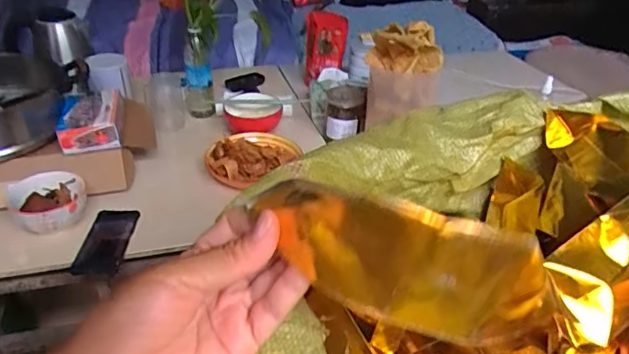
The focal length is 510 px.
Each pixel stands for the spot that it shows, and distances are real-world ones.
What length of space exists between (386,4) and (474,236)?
8.217ft

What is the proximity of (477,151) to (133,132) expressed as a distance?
72.6 centimetres

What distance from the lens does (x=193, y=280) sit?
24.4cm

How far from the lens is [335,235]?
0.24 metres

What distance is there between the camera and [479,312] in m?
0.23

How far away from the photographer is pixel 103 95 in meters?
1.05

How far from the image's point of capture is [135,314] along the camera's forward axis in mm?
231

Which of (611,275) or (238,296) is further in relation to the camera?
(611,275)

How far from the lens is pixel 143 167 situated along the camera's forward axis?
1.11m

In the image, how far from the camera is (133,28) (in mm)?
2088

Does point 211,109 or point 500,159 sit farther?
point 211,109

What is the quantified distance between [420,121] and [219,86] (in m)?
0.99

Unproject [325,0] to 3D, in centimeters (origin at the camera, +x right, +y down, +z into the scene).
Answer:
(5.4, -89.5, 261.6)

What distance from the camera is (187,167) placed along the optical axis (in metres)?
1.13

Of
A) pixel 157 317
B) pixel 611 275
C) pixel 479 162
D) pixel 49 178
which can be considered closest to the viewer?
pixel 157 317

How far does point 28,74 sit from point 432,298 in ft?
3.61

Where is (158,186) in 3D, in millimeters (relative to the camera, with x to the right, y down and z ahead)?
(-355, 22, 1138)

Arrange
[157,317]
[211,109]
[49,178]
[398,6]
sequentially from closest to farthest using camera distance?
[157,317]
[49,178]
[211,109]
[398,6]

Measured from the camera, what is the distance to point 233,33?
6.761ft

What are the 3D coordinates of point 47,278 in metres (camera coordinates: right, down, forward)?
(-0.467, 0.177, 0.858)

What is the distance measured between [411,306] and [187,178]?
974 millimetres

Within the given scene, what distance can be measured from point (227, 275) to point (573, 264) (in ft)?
0.76
